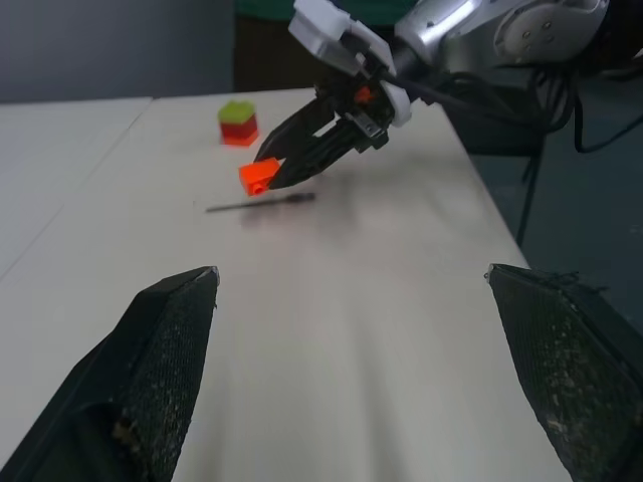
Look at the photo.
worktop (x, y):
x=333, y=332
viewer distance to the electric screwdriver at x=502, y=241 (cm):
Not in frame.
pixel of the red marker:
No red marker in view.
